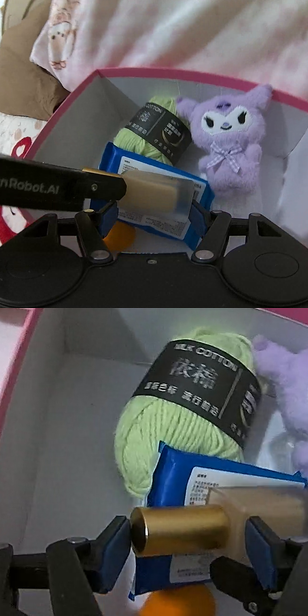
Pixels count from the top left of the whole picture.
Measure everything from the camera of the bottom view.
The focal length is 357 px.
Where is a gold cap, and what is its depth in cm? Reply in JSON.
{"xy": [181, 535], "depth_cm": 15.1}
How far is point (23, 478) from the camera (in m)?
0.174
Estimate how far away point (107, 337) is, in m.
0.233
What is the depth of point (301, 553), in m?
0.092
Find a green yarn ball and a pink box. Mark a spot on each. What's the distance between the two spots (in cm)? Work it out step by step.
Green yarn ball: pixel (181, 414), depth: about 18.5 cm
Pink box: pixel (24, 346), depth: about 13.3 cm
Gap across the image: about 6.9 cm
Depth gap = 18.5 - 13.3 = 5.2 cm
Straight-line distance = sqrt(gap across the image^2 + depth gap^2) = sqrt(6.9^2 + 5.2^2) = 8.6 cm
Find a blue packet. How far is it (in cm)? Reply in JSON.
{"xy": [210, 481], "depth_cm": 18.2}
